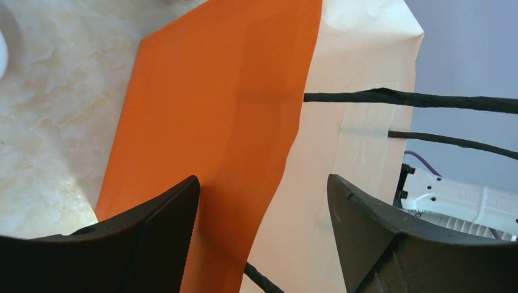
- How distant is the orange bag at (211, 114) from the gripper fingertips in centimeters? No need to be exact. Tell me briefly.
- Something like 5 centimetres.
